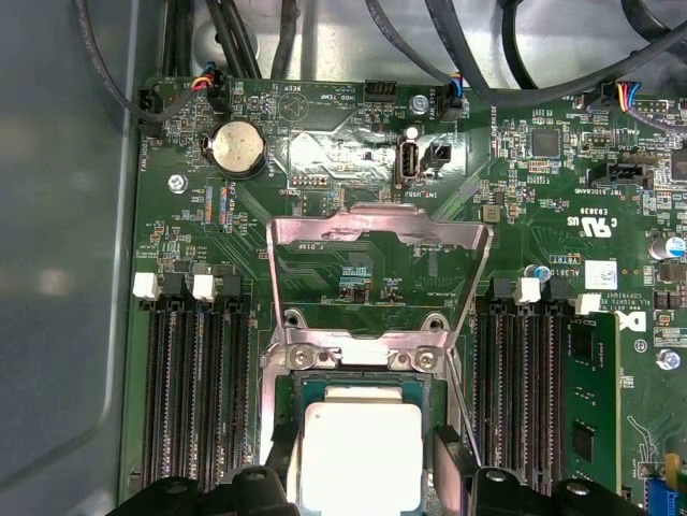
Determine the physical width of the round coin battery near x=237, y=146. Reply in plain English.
The real-world width of the round coin battery near x=237, y=146 is close to 22 millimeters.
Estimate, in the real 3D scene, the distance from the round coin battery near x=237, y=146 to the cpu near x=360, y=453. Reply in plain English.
As the crow flies, the round coin battery near x=237, y=146 to the cpu near x=360, y=453 is 121 millimeters.
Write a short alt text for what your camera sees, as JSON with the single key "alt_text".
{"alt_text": "Top-down view of a green circuit board inside a metal chassis, with black gripper parts at the bottom edge."}
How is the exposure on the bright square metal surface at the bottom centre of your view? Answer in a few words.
Overexposed, washed out to white
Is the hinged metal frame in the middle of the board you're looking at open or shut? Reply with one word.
Open
